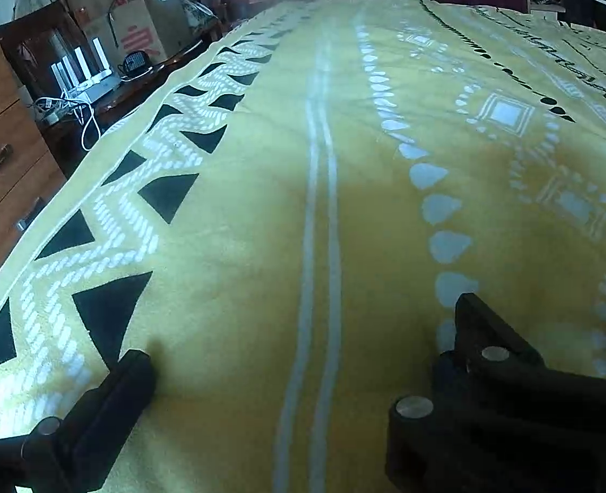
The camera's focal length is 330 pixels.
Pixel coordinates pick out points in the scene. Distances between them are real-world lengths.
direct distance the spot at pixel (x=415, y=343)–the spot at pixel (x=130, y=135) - 282 mm
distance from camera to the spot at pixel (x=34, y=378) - 98 mm
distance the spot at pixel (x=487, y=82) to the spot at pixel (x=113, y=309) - 408 mm
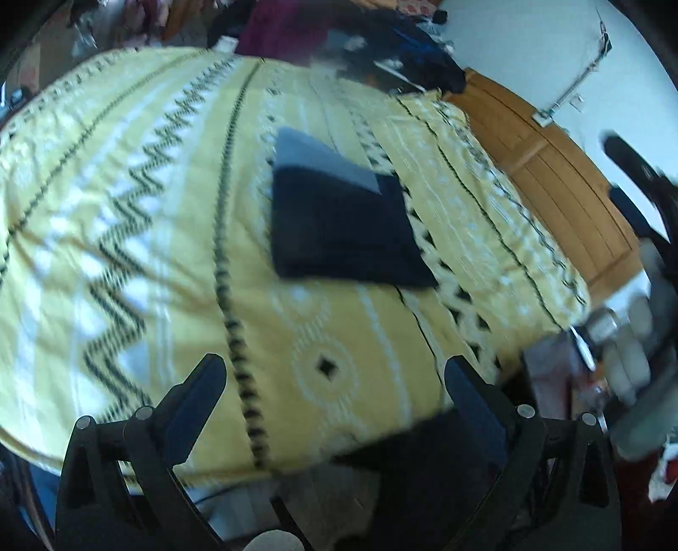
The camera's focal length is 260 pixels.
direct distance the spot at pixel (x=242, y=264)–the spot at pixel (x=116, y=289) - 156 mm
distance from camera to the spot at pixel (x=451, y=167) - 798 mm
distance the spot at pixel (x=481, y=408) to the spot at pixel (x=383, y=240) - 348 mm
